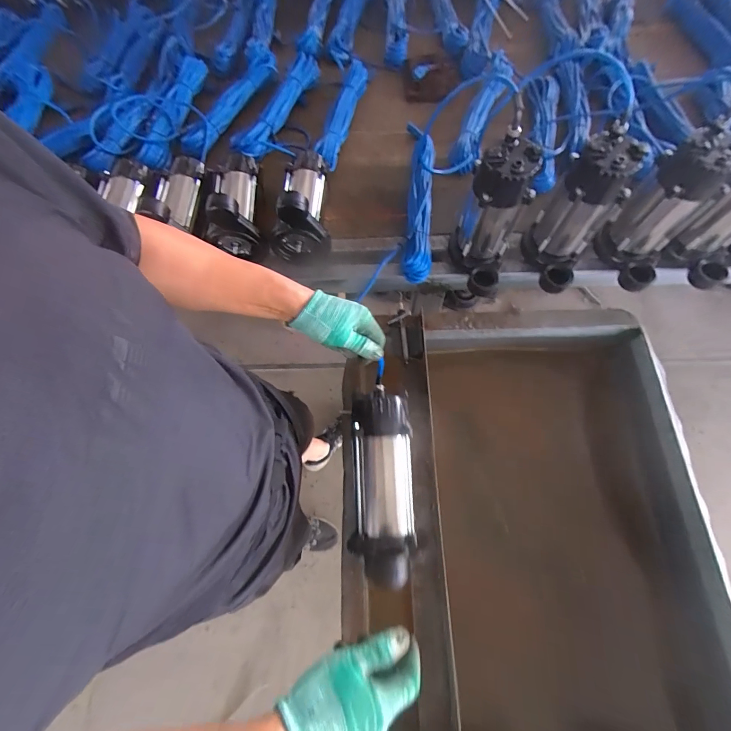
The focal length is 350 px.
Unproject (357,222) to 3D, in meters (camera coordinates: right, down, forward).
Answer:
(-0.019, -0.323, 0.790)

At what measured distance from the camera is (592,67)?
2.796ft

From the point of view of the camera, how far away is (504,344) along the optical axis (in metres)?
0.747

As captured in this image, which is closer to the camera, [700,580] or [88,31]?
[700,580]

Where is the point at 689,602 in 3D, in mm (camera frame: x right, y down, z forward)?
(547, 400, 588)

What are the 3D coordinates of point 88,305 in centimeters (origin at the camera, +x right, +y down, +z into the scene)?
(-16.8, -3.7, 21.2)

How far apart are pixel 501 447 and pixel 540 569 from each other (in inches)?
9.73

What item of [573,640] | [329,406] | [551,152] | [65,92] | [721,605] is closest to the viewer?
[721,605]

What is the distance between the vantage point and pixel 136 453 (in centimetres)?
22.2

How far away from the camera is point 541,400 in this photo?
0.737 meters

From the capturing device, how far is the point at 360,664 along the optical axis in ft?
1.122

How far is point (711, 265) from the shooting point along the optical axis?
0.665 metres

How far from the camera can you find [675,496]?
0.624m

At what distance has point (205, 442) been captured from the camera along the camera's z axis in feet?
0.953

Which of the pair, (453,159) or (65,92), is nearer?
(453,159)

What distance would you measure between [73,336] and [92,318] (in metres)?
0.019

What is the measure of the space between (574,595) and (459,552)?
0.718ft

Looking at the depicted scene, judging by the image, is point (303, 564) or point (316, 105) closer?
point (316, 105)

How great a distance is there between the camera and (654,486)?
644 millimetres

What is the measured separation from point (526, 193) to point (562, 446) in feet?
1.626

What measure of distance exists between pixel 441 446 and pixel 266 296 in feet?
1.788

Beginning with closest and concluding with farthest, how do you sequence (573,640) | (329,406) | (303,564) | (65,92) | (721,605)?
1. (721,605)
2. (573,640)
3. (65,92)
4. (303,564)
5. (329,406)

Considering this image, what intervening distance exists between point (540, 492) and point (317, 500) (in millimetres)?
839
